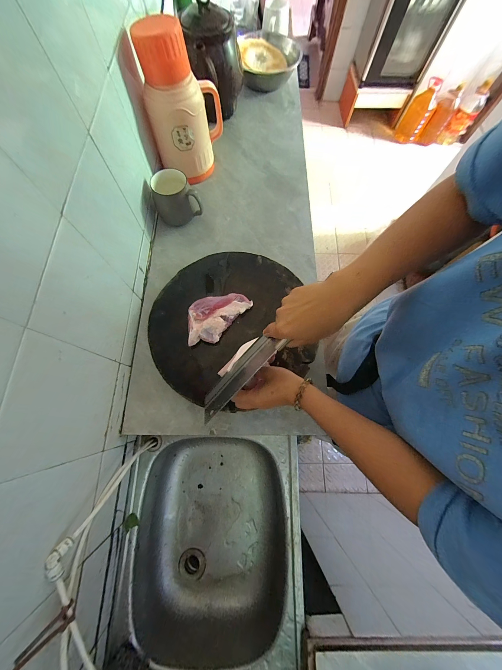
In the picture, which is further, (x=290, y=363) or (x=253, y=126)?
(x=253, y=126)

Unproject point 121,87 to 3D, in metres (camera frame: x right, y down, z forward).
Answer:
(-0.238, -0.452, 0.424)

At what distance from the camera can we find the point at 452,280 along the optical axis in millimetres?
224

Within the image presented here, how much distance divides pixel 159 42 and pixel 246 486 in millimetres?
930

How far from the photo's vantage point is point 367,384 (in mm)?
359

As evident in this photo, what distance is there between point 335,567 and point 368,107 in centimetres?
258.3

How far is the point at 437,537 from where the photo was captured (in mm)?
213

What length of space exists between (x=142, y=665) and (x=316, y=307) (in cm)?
67.7

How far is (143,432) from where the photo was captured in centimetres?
43.9

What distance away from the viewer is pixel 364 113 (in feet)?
5.695

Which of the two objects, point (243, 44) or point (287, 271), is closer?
point (287, 271)

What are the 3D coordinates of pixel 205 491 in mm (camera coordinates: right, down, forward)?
(-117, 397, 588)

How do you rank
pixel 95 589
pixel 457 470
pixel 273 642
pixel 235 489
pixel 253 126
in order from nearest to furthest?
pixel 457 470 → pixel 95 589 → pixel 273 642 → pixel 235 489 → pixel 253 126

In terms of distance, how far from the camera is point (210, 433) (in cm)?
44.2

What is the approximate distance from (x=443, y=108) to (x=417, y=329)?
2365 millimetres

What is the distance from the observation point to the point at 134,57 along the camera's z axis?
459 millimetres

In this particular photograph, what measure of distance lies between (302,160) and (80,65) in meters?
0.531

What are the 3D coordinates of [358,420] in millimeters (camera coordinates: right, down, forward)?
(139, 111, 302)

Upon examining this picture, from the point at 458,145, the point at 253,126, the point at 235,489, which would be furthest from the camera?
the point at 458,145

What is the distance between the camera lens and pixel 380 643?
39.8 centimetres

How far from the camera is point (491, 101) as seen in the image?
1.637 metres

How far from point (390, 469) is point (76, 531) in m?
0.403

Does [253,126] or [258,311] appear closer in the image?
[258,311]
